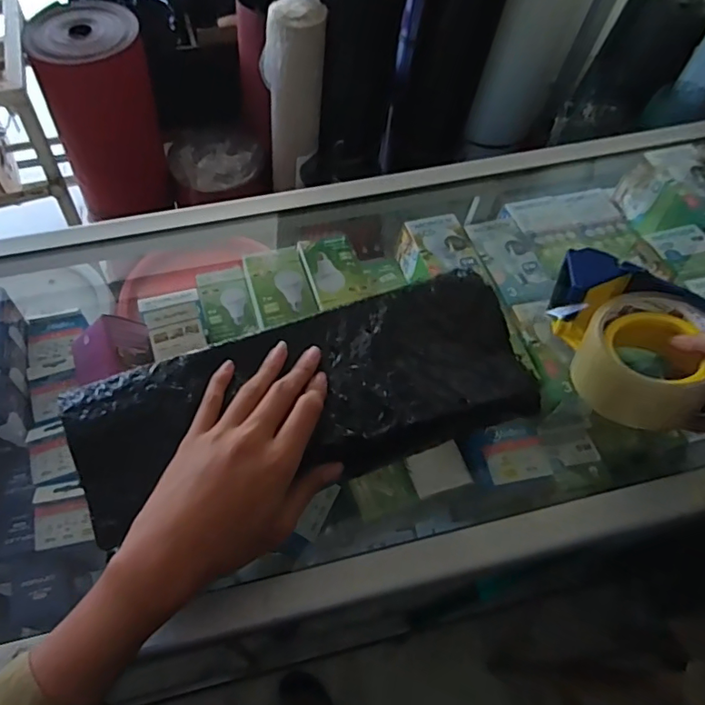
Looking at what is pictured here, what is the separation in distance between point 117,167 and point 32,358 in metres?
0.994

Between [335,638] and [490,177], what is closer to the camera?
[490,177]

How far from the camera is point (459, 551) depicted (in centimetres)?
36.2

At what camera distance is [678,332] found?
418 millimetres

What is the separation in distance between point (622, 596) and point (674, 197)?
1261 mm

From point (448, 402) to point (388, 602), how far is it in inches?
43.76

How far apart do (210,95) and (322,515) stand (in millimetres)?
1333

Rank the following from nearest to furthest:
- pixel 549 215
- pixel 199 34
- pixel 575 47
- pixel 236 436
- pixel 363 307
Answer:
1. pixel 236 436
2. pixel 363 307
3. pixel 549 215
4. pixel 199 34
5. pixel 575 47

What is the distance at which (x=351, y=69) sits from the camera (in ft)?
4.175

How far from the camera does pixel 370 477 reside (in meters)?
0.516

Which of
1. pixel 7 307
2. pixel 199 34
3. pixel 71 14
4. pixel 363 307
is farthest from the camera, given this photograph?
pixel 199 34

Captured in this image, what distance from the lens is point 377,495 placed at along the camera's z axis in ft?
1.657

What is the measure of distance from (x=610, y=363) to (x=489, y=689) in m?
1.293

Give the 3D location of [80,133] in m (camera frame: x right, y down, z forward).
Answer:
(-0.680, -0.539, 1.254)

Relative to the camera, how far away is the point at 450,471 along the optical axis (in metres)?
0.536

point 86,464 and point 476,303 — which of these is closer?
point 86,464

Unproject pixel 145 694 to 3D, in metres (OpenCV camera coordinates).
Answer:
(-0.445, 0.740, 1.008)

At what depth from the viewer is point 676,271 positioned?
56.1 centimetres

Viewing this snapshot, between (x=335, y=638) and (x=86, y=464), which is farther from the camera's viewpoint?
(x=335, y=638)

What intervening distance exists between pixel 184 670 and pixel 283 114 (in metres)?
1.285

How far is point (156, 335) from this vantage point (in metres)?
0.505

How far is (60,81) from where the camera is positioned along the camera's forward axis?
1155 millimetres

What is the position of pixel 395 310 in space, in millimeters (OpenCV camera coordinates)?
(26, -27, 365)
